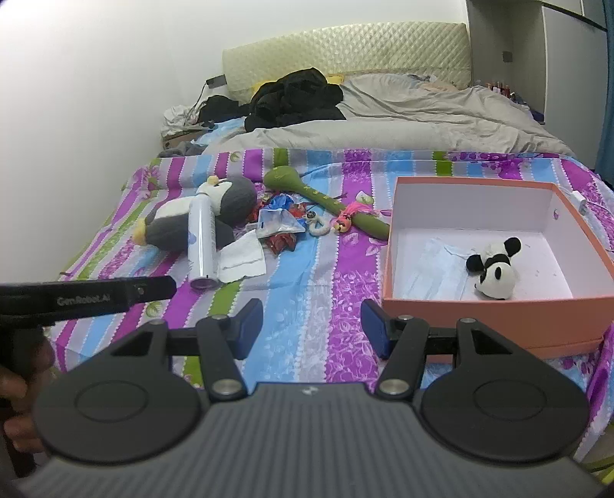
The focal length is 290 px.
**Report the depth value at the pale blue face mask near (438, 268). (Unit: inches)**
Roughly 17.6 inches.

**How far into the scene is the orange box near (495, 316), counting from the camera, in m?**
Maybe 0.246 metres.

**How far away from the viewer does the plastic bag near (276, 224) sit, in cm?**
It's 57.8 centimetres away.

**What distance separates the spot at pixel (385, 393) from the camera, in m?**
Its depth is about 0.060 metres.

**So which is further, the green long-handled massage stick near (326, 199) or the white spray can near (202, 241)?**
The green long-handled massage stick is more distant.

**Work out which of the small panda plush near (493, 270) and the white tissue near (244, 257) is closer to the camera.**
The small panda plush is nearer.

